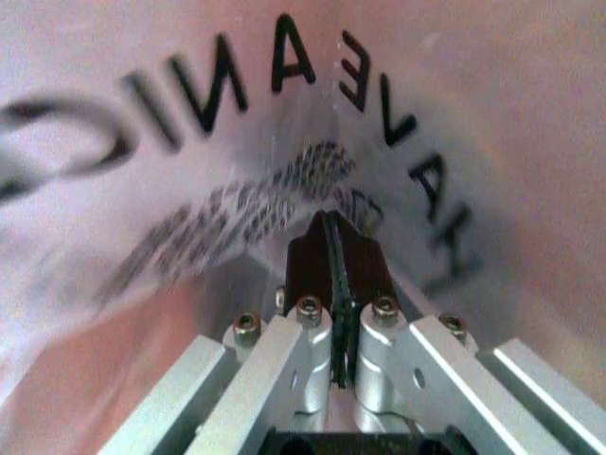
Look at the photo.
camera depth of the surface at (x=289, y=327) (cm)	7.8
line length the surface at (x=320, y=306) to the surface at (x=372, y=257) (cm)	3.5
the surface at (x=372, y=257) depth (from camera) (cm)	11.6
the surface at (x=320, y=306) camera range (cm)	8.9
